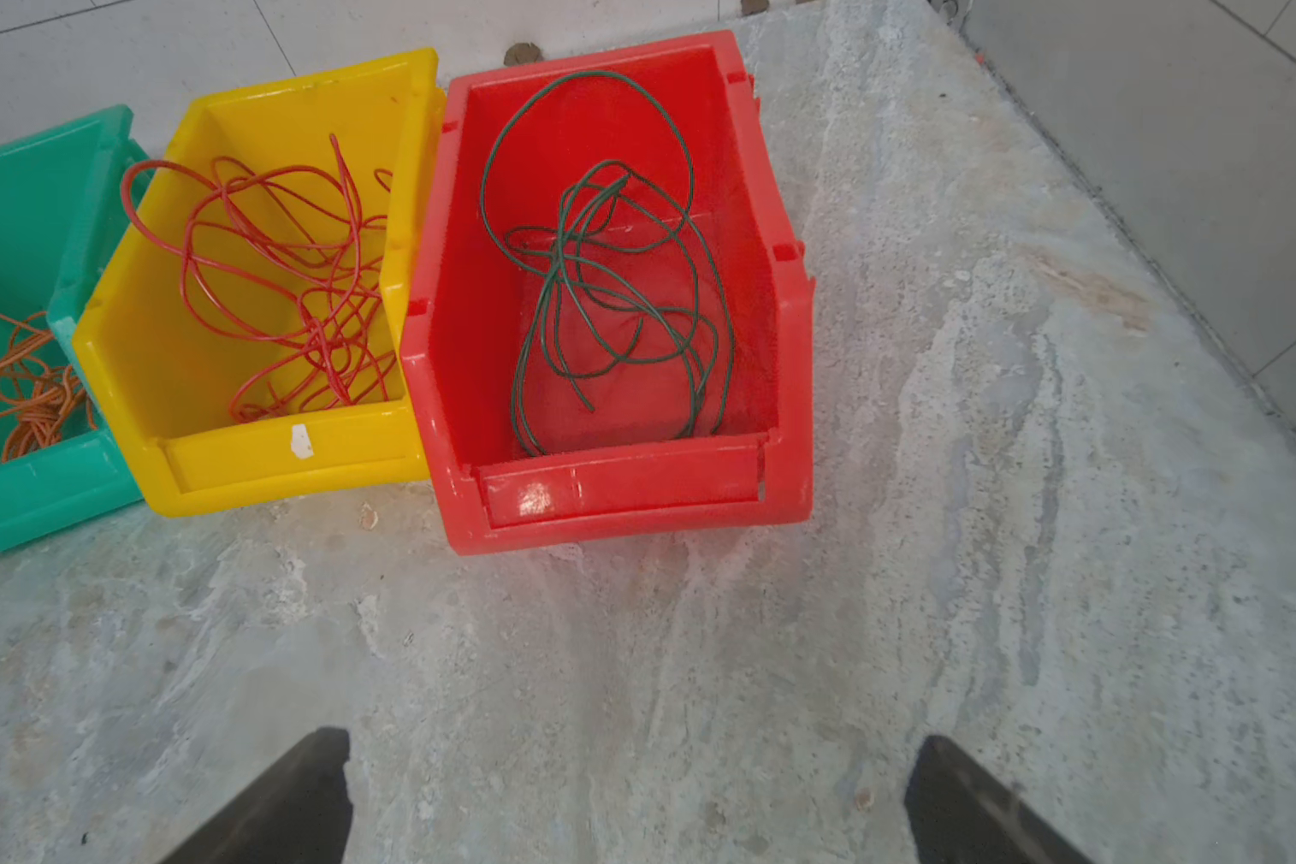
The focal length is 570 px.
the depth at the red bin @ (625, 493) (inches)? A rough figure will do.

Depth: 8 inches.

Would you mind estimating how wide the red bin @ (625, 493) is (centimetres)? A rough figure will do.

13 centimetres, roughly.

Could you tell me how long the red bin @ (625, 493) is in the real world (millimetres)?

It's about 186 millimetres long.

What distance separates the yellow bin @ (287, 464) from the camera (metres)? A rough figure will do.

Close to 0.22 metres.

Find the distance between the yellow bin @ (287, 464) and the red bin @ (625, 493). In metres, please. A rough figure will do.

Close to 0.13 metres.

